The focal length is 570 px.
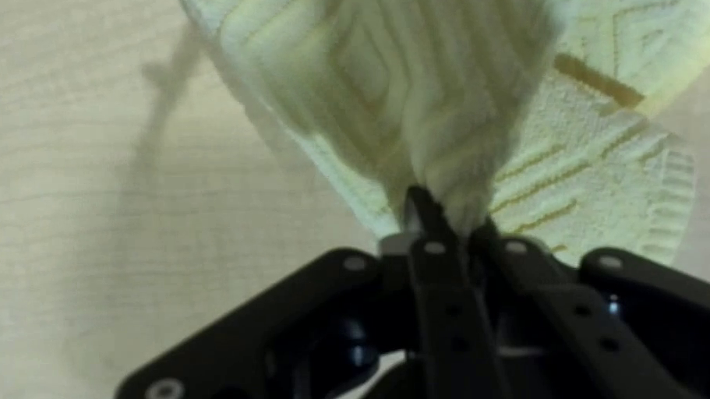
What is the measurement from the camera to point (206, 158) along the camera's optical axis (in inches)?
9.95

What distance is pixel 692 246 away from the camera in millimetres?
257

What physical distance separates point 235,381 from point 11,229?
23.1 centimetres

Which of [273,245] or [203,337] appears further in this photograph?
[273,245]

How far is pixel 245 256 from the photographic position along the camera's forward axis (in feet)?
0.884

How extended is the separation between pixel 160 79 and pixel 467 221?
0.155 meters

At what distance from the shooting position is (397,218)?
0.562 ft

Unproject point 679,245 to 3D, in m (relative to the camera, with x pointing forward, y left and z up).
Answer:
(0.260, -0.144, -0.020)

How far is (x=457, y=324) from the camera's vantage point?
0.096 metres

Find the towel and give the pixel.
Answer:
(370,45)

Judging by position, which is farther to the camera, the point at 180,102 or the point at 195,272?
the point at 195,272

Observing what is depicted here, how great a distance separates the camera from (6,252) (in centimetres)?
27.3

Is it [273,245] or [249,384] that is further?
[273,245]

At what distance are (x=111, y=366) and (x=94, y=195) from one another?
0.093m

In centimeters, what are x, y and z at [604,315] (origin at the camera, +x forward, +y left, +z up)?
(9.9, -4.2, -1.9)

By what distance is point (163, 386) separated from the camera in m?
0.087

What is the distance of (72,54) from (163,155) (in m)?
0.056

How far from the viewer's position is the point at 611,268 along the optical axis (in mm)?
122
